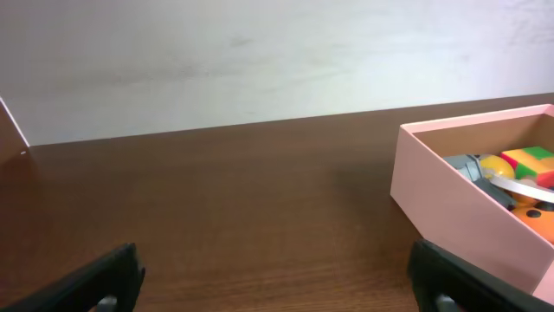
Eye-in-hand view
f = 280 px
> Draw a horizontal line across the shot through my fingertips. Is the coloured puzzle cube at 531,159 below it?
no
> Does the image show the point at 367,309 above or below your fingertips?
below
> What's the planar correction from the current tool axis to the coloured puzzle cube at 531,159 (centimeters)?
right by 29.7 cm, down by 7.4 cm
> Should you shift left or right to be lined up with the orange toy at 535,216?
right
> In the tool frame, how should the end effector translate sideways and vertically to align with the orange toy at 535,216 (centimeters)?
right by 21.4 cm, down by 7.3 cm
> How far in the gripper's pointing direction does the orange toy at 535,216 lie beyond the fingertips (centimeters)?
11.6 cm
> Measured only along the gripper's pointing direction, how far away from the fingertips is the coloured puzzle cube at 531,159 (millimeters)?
220 mm
